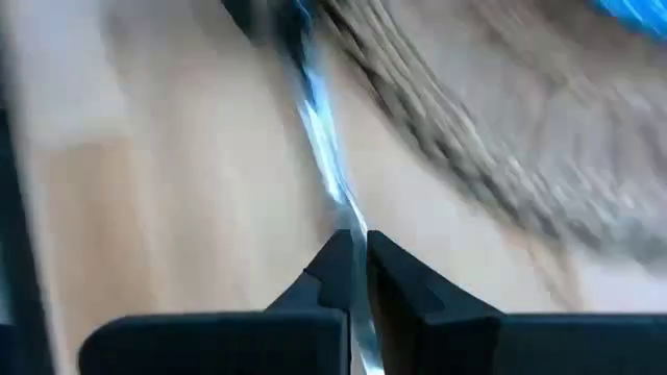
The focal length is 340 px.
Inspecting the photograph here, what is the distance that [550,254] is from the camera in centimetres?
13.8

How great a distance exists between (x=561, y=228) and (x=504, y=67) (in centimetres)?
7.3

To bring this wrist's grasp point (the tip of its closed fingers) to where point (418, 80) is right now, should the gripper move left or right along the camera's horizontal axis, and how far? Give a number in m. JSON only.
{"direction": "right", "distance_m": 0.026}

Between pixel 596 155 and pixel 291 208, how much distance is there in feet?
0.427

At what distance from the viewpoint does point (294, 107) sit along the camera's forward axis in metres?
0.148

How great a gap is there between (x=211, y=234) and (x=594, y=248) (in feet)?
0.527

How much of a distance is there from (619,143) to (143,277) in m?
0.211

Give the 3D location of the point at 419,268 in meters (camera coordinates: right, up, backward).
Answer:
(0.019, -0.018, -0.076)

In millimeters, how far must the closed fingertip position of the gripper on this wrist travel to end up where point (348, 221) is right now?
32

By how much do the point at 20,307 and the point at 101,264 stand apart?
0.042 meters

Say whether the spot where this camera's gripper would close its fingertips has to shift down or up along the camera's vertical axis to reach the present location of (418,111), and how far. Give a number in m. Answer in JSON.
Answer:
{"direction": "up", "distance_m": 0.051}

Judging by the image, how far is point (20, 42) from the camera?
0.537ft

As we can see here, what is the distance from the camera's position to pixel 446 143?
141 mm

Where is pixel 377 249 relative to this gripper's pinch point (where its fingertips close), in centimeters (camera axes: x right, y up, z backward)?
(0.1, 0.3, 2.1)

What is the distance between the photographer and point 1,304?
0.149 m

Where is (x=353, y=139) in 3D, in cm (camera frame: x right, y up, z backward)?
(0.8, 2.1, -14.5)

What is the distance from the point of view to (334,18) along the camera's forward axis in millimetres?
151

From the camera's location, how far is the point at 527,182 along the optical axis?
5.55 inches

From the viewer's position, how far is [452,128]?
0.465ft

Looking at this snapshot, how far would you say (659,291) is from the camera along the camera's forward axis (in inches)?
5.26

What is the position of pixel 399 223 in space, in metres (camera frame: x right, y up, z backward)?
(0.027, -0.015, -0.140)

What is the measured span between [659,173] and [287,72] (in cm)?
16.2
